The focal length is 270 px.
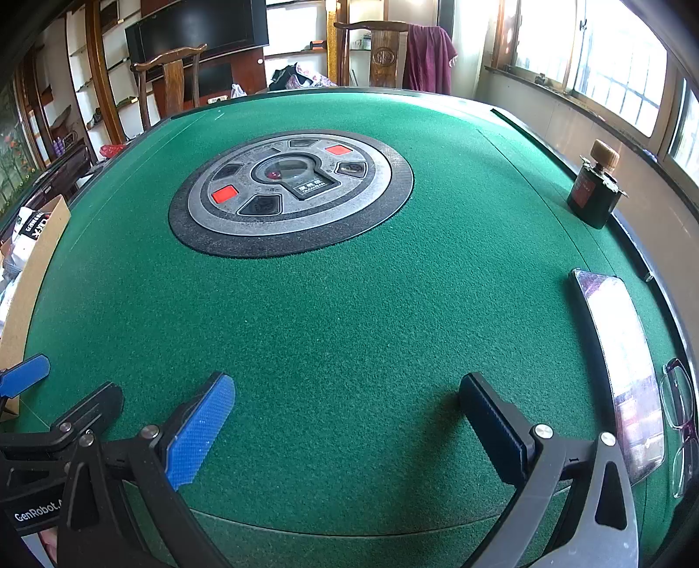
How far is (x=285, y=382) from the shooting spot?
0.115m

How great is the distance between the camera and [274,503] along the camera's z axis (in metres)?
0.082

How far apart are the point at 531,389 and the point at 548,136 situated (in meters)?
1.547

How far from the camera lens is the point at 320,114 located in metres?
0.347

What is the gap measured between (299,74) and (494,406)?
1.914m

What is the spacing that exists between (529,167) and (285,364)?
14.39 inches

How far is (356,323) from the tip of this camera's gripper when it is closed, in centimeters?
2.4

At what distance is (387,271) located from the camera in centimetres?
15.4

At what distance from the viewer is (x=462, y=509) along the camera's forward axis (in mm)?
79

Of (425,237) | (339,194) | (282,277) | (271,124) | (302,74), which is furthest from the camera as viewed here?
(302,74)

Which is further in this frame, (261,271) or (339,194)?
(339,194)

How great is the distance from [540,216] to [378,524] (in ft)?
0.872

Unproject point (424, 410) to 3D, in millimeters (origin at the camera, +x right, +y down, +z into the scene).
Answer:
(34, 50, 107)

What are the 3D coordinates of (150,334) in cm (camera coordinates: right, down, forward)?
(-11.7, 2.2, 12.7)

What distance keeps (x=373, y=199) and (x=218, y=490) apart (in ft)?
0.688

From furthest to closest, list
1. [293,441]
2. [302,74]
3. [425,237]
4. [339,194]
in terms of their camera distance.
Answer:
[302,74]
[339,194]
[425,237]
[293,441]

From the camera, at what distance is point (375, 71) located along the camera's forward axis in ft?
2.868

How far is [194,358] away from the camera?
12.0 cm

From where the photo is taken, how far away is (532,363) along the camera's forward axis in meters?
0.117

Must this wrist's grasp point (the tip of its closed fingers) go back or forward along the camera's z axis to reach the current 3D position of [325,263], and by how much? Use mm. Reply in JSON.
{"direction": "forward", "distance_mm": 28}

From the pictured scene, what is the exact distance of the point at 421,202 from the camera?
0.197 m

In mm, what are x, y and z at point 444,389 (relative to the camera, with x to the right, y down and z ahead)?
(45, 43, 113)

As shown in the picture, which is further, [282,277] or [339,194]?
[339,194]

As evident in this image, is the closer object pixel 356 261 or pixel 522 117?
pixel 356 261

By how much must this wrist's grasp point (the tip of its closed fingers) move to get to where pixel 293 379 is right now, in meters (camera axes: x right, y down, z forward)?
(-0.026, 0.001, -0.013)

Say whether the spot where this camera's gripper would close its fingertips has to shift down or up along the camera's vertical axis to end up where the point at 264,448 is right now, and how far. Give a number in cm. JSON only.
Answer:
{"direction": "down", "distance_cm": 2.8}
